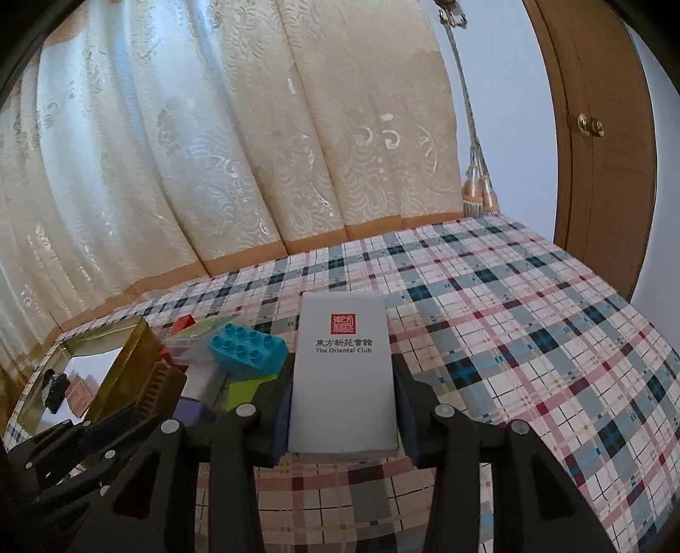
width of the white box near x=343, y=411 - 40 millimeters
